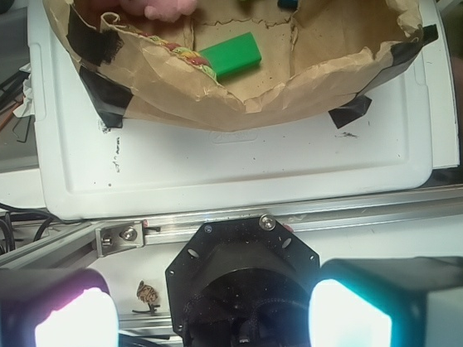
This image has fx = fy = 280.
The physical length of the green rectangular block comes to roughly 4.9 cm.
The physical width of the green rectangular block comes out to 3.2 cm.
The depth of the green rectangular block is 26.3 cm.
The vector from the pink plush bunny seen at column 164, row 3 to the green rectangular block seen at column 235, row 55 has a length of 8.3 cm.
